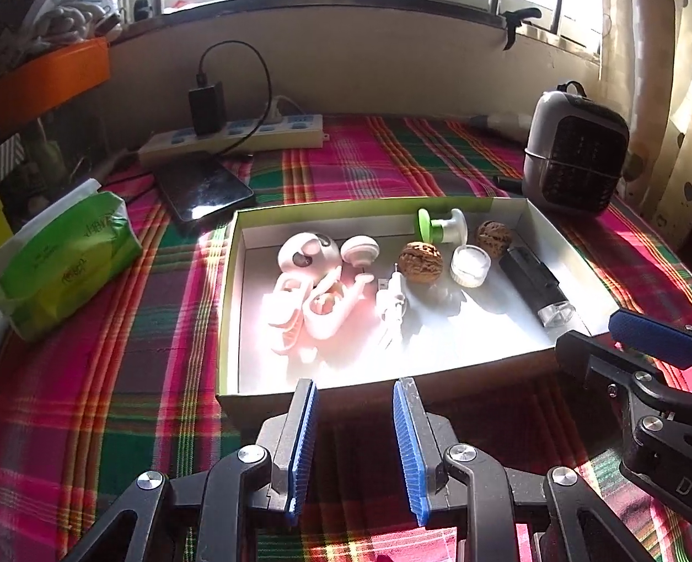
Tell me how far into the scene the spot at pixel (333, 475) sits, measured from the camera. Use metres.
0.140 m

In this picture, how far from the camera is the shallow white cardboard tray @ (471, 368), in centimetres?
14.2 cm

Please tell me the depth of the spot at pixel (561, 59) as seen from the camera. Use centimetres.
44.9 cm

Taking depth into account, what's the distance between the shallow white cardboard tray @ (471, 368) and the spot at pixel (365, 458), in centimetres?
6.5 cm

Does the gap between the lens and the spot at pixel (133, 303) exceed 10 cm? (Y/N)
Y

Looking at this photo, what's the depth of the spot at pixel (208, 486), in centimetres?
6.3 cm

